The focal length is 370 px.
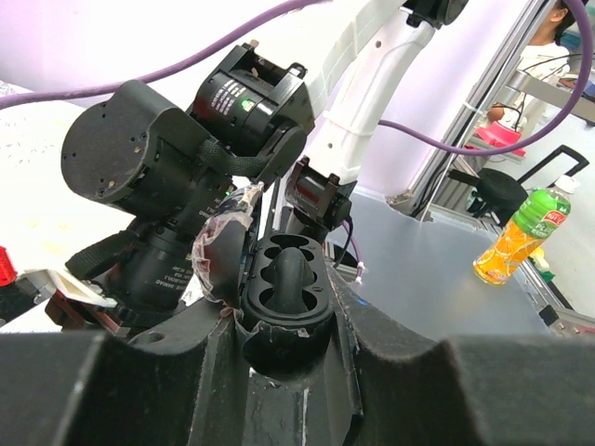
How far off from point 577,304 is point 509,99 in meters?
1.810

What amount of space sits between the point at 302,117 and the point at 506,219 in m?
1.786

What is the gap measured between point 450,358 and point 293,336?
0.180 ft

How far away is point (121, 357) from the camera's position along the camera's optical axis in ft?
0.111

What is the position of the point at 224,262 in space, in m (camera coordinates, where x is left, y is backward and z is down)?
(0.016, -0.087, 0.009)

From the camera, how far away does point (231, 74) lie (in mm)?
256

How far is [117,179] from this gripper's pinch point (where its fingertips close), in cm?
10.2

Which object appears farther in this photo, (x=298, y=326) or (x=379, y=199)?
(x=379, y=199)

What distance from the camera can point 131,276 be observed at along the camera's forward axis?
23.0 cm

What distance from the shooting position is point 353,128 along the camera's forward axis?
0.423 meters

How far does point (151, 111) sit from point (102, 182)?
45 millimetres

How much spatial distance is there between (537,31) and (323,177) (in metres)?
0.497

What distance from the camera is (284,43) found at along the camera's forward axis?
0.865 feet

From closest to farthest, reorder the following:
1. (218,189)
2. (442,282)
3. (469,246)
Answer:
(218,189), (442,282), (469,246)

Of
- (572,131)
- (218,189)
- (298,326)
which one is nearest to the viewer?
(298,326)

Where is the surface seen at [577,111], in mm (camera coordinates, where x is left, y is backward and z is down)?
(-524, -656, -210)

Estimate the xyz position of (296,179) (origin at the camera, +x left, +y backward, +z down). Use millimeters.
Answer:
(-8, -473, -60)

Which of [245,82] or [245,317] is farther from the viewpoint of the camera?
[245,82]

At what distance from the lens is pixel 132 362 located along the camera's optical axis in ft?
0.107

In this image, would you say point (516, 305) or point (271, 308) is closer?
point (271, 308)

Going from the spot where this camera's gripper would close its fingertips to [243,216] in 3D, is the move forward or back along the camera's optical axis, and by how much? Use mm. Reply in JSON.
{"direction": "back", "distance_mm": 51}

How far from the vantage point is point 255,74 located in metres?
0.263

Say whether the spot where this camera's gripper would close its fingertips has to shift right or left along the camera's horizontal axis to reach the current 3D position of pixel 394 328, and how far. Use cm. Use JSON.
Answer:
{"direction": "right", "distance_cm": 2.4}

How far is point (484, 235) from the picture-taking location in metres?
0.833

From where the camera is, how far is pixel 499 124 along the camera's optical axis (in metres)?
1.309

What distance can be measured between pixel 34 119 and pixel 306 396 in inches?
24.63

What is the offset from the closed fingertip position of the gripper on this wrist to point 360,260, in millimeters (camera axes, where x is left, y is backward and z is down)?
(-114, -437, 37)
